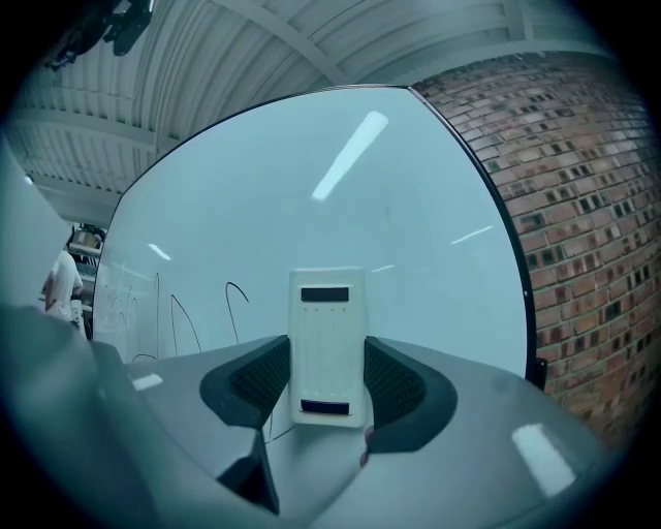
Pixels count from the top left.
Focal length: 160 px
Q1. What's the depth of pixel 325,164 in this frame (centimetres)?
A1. That's 17.6 centimetres.

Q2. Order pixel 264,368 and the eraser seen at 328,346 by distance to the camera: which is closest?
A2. The nearer one is pixel 264,368.

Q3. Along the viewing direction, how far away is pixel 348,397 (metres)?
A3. That's 0.079 metres.

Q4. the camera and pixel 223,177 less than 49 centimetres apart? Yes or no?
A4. yes

